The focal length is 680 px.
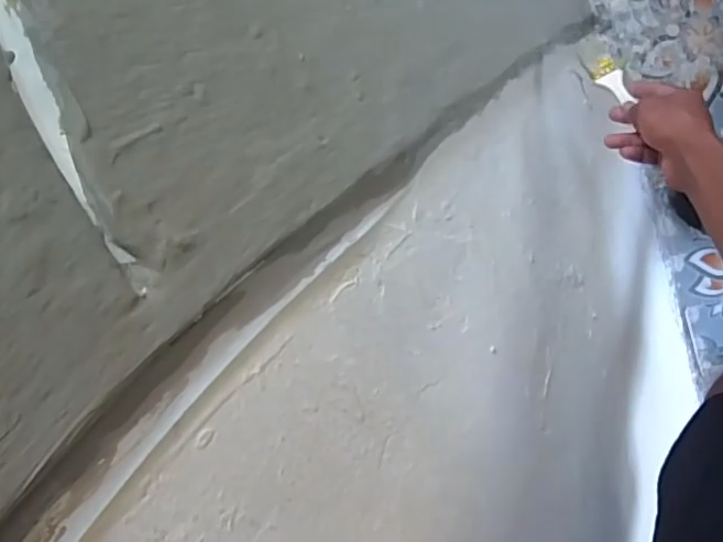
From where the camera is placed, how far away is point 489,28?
569mm

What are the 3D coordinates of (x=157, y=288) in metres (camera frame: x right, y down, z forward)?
(-0.075, 0.004, 0.243)

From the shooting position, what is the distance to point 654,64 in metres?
0.960

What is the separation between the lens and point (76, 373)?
20.6 centimetres

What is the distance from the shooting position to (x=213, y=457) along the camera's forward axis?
259mm

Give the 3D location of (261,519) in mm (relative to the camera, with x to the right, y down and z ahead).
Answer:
(-45, 103, 272)

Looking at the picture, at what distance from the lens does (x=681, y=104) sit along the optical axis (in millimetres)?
495

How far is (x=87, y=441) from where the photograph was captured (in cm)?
21.2

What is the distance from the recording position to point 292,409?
303mm

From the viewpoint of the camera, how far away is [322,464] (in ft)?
1.022

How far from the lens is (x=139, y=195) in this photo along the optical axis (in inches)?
9.51

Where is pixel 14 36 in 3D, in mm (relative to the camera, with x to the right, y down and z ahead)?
(-126, -88, 211)
